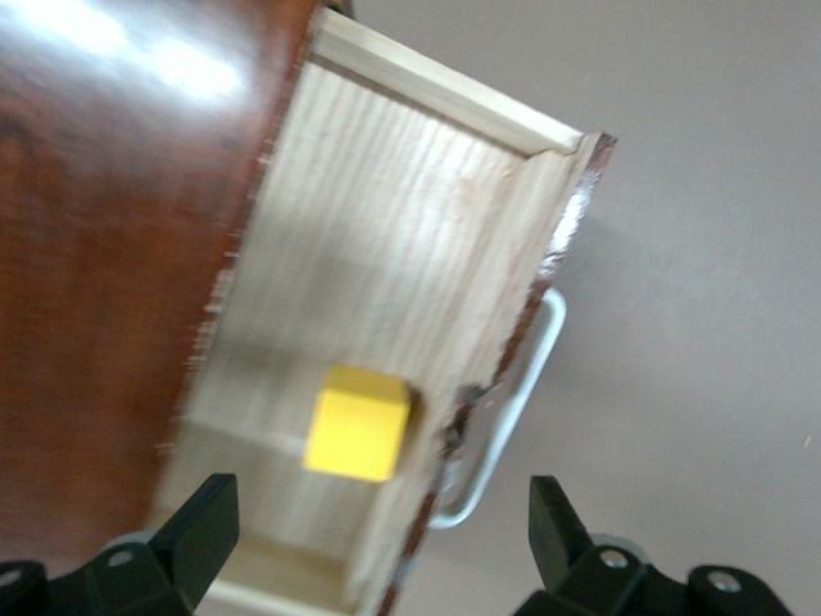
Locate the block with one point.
(358, 422)

